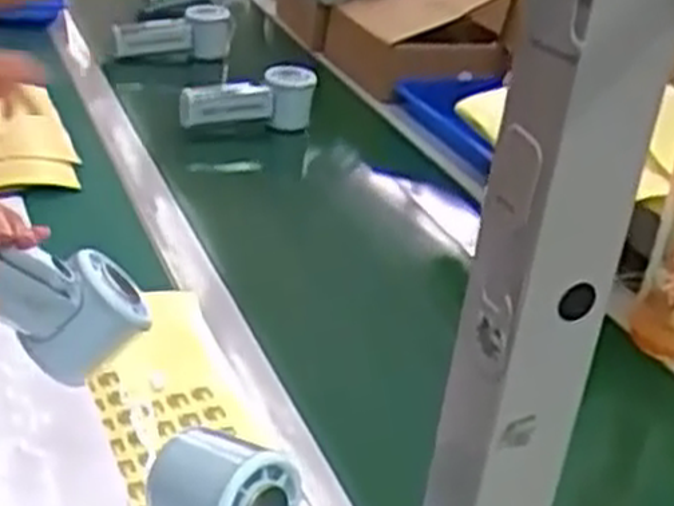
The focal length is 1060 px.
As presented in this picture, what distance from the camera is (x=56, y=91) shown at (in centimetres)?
113.9

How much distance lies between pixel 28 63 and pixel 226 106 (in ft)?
0.76

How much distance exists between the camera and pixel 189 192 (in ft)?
4.22

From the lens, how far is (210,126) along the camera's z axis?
3.982 ft

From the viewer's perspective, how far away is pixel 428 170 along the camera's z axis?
1452 millimetres

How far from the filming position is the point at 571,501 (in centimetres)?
105.9

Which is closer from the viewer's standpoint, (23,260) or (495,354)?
(495,354)

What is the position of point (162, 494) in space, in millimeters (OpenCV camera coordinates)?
(-87, 120, 522)

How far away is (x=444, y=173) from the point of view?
1.43m

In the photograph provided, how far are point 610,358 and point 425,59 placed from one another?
1.831 ft

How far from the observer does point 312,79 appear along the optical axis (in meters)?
1.25

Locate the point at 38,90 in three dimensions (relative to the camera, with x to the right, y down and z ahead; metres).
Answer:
(-0.320, -0.174, 1.123)

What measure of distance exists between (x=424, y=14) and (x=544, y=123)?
3.864ft

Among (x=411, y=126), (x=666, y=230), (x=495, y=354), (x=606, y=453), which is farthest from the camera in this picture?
(x=411, y=126)

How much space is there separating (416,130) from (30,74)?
50.3 centimetres

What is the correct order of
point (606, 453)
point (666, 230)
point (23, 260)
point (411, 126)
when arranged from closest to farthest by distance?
point (23, 260), point (666, 230), point (606, 453), point (411, 126)

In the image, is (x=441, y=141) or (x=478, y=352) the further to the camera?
(x=441, y=141)

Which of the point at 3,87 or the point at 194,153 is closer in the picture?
the point at 3,87

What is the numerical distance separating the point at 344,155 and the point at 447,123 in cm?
20.2

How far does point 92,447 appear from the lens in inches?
26.16

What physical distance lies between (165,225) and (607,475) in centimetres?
49.3

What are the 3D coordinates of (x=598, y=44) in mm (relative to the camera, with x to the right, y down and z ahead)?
(81, -65, 339)

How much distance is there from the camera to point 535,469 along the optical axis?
42.9cm
